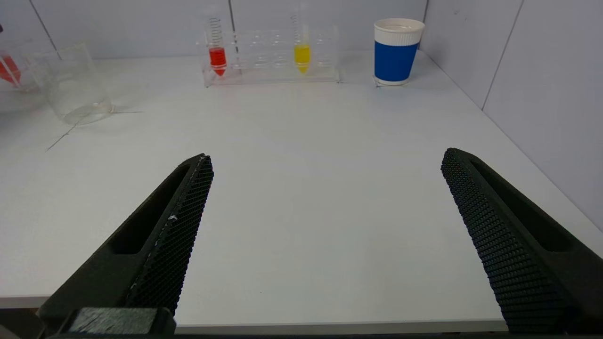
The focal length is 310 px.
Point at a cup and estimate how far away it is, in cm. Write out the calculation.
Pixel: (398, 32)
Edges: (374, 52), (415, 52)
Span in the image = 415 - 374 = 41 px
Real span: about 6.3 cm
Distance from the camera = focal length * real span / span in the image = 310 * 6.3 / 41 = 47.6 cm
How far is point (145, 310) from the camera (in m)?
0.061
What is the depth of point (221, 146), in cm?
38.8
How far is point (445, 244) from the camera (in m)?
0.259
